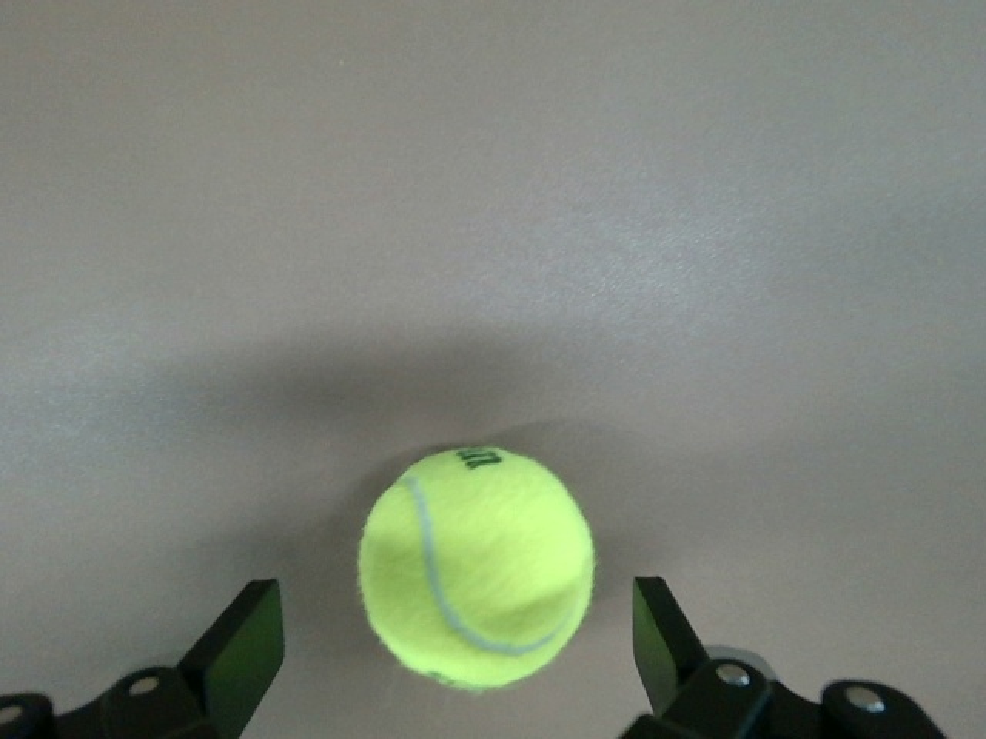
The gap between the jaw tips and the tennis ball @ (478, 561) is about 2.3 centimetres.
